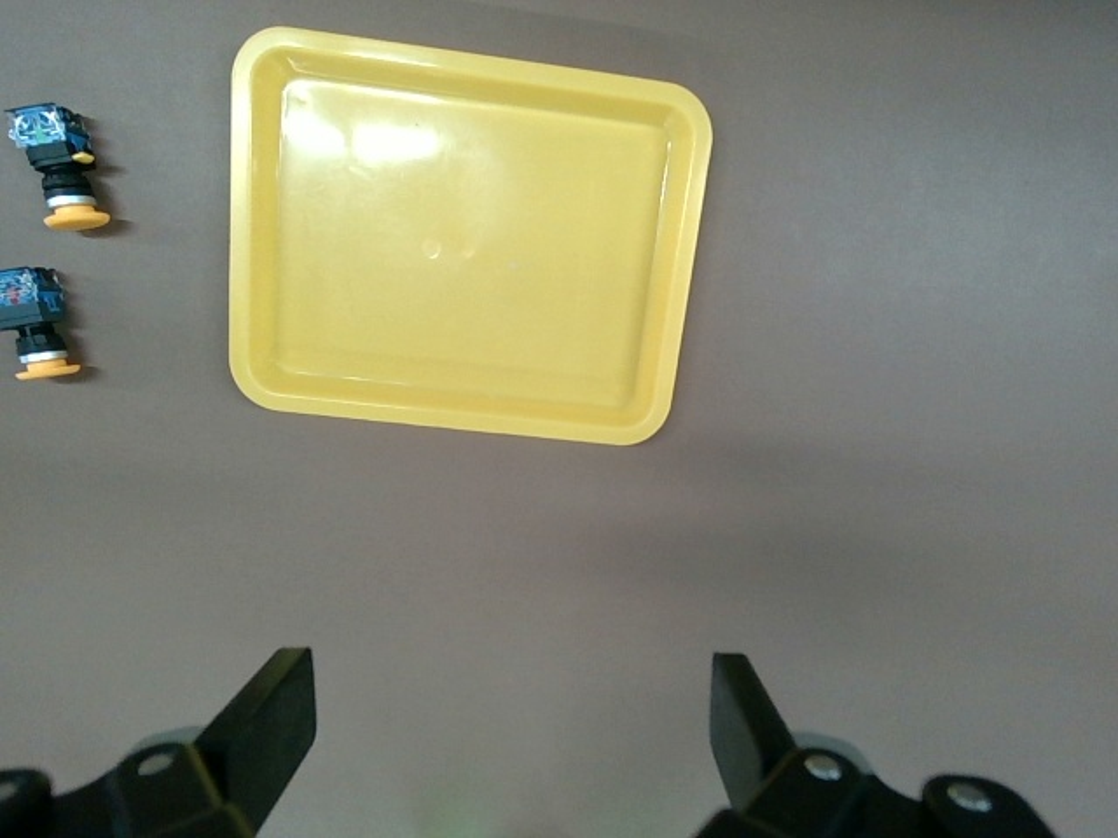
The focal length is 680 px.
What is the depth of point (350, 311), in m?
0.521
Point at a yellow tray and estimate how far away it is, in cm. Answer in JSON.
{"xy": [463, 234], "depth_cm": 51.2}
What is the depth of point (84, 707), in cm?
58.1
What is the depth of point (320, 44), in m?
0.452
